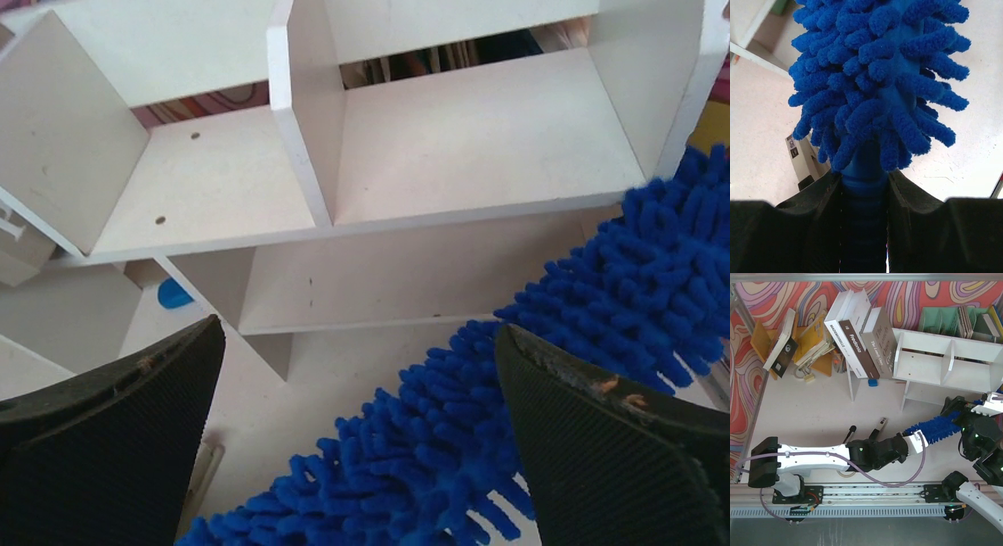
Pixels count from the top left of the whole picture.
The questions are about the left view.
Q: how far do the fingers have to go forward to get to the duster near 594,330
1: 1 centimeter
2: 3 centimeters
A: 2
Q: The duster near 594,330 sideways from the fingers: how far?
1: left 10 centimeters
2: right 10 centimeters
A: 2
